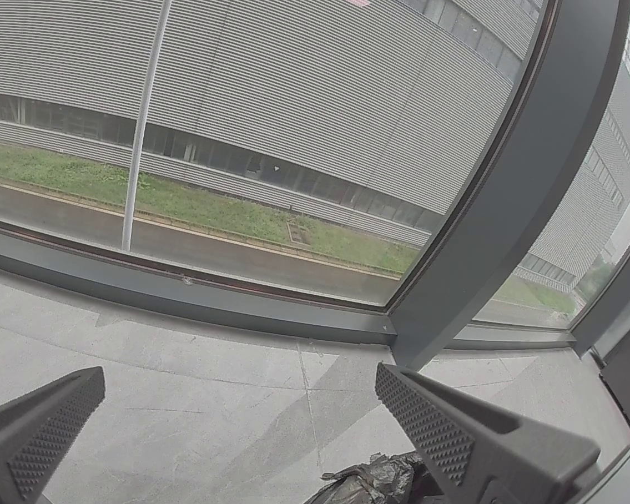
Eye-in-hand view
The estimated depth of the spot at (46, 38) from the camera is 9.8 inches.
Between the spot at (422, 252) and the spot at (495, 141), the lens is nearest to the spot at (495, 141).
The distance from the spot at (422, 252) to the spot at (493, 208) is 7.5 inches.
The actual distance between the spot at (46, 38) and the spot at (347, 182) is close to 23.1 inches.
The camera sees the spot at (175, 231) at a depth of 19.9 inches.
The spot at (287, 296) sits 25.0 inches from the camera.
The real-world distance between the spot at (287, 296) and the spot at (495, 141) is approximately 21.6 inches.
